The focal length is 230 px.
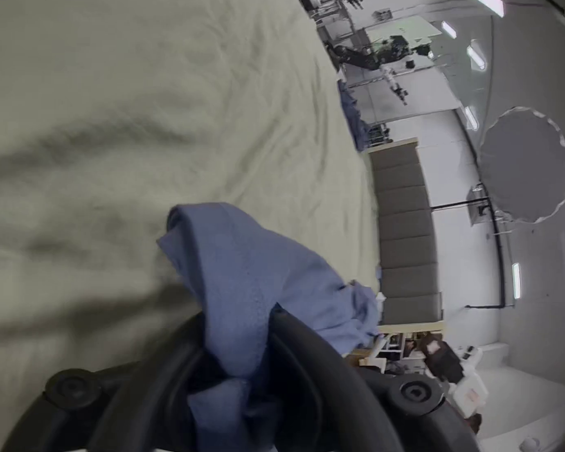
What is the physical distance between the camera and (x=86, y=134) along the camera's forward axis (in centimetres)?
7.5

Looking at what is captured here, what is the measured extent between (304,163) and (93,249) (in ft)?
0.952

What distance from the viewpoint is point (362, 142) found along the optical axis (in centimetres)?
97.8

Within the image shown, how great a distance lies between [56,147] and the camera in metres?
0.063

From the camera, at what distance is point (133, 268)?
9.9 centimetres

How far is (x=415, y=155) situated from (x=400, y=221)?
1.547ft

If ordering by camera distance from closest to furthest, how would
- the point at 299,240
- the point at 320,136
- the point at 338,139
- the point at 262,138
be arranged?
the point at 262,138
the point at 299,240
the point at 320,136
the point at 338,139

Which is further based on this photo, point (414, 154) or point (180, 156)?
point (414, 154)

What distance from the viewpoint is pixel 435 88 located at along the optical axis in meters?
2.493

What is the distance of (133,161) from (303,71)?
44.3cm

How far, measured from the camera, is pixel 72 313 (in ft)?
0.223

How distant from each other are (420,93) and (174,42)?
3653 millimetres

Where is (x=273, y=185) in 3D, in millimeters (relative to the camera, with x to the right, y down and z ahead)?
(-9, -41, 234)

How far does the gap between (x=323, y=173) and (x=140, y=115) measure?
0.344 meters

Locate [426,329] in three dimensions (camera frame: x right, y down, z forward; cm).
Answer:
(79.0, 57.3, 105.3)

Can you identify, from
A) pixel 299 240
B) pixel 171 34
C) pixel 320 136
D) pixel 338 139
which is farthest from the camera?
pixel 338 139

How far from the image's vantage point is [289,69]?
1.086 ft

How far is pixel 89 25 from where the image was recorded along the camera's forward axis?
62 mm

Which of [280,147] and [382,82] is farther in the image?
[382,82]

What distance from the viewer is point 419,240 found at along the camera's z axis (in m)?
1.213

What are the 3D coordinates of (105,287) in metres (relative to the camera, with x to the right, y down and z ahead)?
(-0.080, 0.032, 0.084)

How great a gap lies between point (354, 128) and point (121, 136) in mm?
946

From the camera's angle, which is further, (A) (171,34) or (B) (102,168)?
(A) (171,34)
